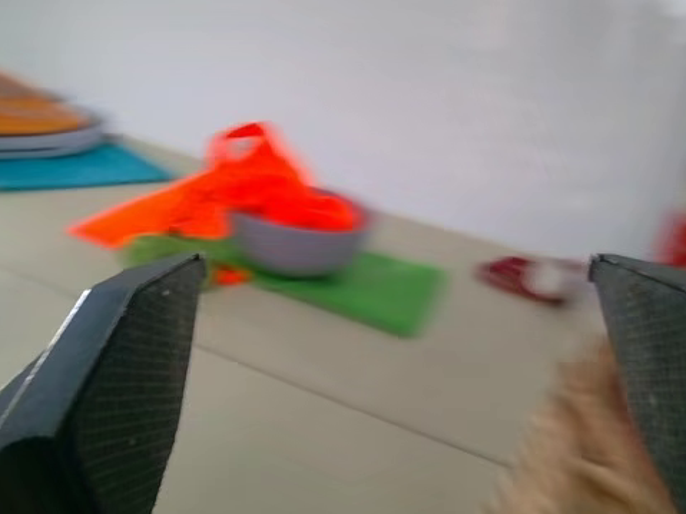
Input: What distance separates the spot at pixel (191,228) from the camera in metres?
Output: 0.498
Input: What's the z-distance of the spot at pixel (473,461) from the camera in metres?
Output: 0.285
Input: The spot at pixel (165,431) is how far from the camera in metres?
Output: 0.080
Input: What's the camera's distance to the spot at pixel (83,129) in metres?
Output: 0.732
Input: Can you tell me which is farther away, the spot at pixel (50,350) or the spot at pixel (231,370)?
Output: spot at pixel (231,370)
